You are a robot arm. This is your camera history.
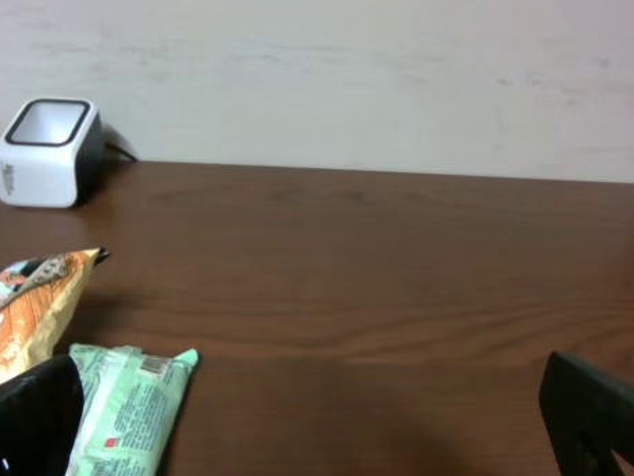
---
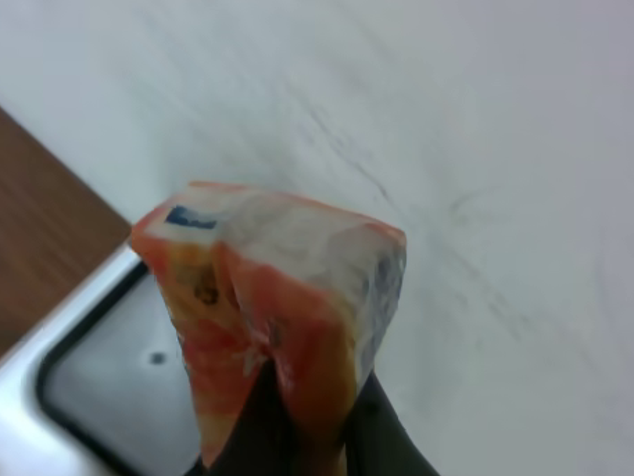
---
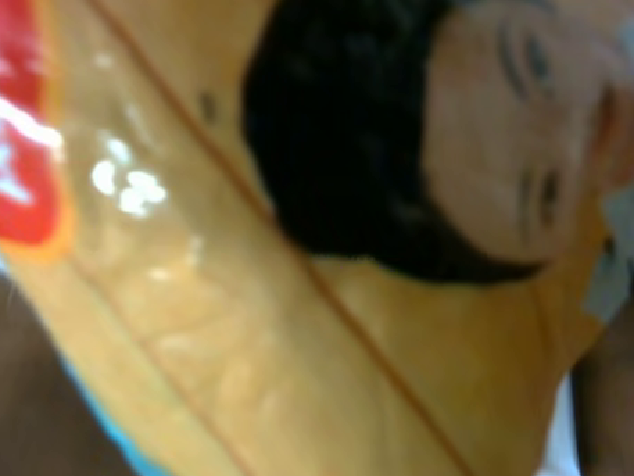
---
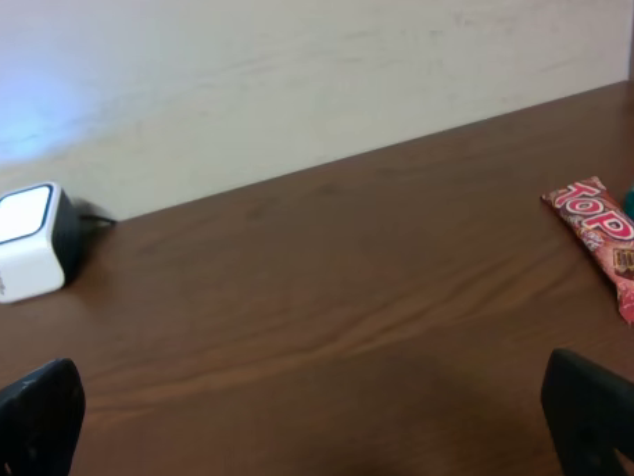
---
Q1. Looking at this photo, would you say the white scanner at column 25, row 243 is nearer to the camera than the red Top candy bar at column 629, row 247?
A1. no

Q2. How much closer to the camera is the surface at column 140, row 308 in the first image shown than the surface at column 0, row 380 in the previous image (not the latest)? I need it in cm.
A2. 25.8 centimeters

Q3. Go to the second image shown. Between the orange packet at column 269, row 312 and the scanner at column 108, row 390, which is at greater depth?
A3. the scanner

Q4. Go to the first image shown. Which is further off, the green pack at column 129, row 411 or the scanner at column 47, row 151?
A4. the scanner

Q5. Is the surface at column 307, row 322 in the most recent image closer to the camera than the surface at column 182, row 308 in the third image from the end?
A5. no

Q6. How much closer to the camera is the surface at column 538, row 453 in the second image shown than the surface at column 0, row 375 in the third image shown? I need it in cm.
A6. 39.2 centimeters

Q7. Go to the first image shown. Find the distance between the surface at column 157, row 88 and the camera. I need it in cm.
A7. ~53.5 centimeters

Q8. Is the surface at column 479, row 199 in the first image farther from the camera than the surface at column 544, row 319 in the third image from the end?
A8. yes

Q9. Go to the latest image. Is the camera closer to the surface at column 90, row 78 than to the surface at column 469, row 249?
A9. no

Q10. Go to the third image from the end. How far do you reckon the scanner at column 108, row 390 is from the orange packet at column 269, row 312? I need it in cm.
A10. ~10.3 centimeters

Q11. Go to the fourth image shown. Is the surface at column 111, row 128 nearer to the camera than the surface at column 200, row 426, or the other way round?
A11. the surface at column 200, row 426

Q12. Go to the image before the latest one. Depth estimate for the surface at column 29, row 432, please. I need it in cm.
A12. ~50.2 centimeters

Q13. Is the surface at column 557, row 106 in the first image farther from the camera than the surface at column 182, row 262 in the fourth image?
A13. yes

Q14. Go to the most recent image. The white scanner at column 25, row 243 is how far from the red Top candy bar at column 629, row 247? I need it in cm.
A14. ~54.7 centimeters

